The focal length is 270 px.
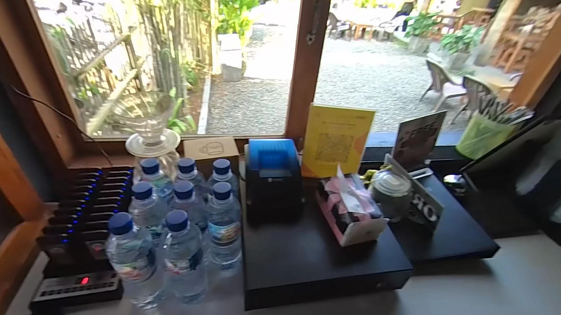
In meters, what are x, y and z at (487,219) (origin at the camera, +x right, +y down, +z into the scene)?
(0.622, 0.188, 0.798)

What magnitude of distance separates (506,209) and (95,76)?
8.863ft

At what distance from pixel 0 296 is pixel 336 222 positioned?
0.627 metres

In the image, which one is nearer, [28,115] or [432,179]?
[28,115]

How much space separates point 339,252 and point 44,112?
2.503ft

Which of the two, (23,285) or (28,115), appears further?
(28,115)

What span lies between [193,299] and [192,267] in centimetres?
13.4

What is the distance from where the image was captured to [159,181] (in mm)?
514

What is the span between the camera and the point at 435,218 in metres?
0.631

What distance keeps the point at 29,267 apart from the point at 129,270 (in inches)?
11.85

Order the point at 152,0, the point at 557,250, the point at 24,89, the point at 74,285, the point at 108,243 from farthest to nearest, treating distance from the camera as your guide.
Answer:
the point at 152,0 → the point at 557,250 → the point at 24,89 → the point at 74,285 → the point at 108,243

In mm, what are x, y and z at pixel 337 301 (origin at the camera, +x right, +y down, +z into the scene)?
(115, 294, 541)

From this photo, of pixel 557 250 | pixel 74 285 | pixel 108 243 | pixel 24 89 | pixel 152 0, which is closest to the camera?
pixel 108 243

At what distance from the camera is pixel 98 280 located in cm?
51.5

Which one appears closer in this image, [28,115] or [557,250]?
[28,115]

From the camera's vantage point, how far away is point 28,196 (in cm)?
55.8

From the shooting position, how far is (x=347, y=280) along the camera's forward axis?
1.769 feet

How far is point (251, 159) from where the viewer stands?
599mm

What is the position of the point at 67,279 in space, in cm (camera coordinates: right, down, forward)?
(-40.5, 23.3, 50.5)

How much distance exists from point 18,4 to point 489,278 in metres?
1.182

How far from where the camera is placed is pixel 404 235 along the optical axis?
26.23 inches

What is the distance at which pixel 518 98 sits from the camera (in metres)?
0.809

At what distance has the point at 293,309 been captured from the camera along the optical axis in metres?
0.534
